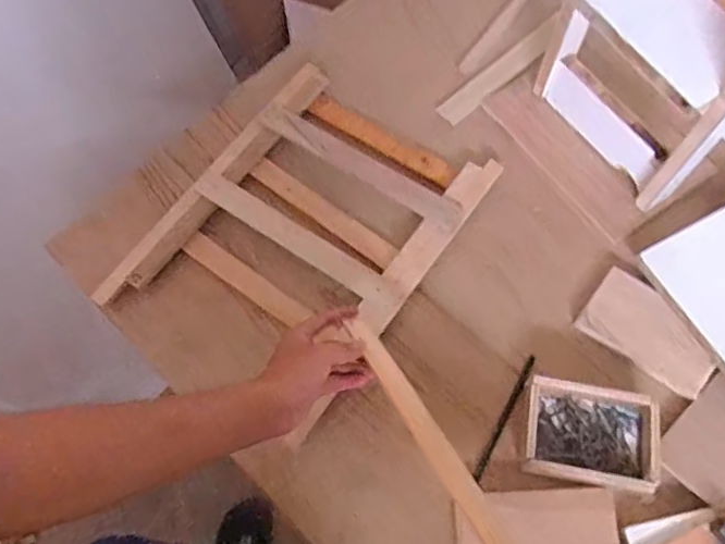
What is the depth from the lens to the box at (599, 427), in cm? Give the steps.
Opposite edges: (527, 423), (660, 447)
Real span across the line of sight ≈ 14.4 cm
Span in the image = sqrt((660 - 527)^2 + (447 - 423)^2) = 135 px
Focal length ≈ 600 px
Depth = focal length * real span / span in the image = 600 * 14.4 / 135 = 64.0 cm
